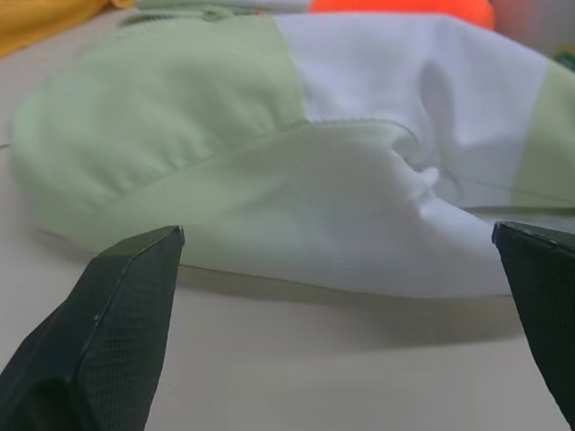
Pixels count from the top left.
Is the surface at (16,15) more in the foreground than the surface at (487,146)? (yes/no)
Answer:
no
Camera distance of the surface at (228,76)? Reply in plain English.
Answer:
The range from the camera to the surface at (228,76) is 16.6 centimeters.
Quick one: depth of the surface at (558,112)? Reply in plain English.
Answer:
Looking through the camera, the surface at (558,112) is about 15.2 centimeters away.
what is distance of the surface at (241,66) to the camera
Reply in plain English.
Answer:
The camera's distance to the surface at (241,66) comes out to 16.4 centimeters.
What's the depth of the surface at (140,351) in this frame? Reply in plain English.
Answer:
Measured from the camera, the surface at (140,351) is 7.5 centimeters away.
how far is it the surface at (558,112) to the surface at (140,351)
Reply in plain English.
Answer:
distance from the surface at (558,112) to the surface at (140,351) is roughly 15.0 centimeters
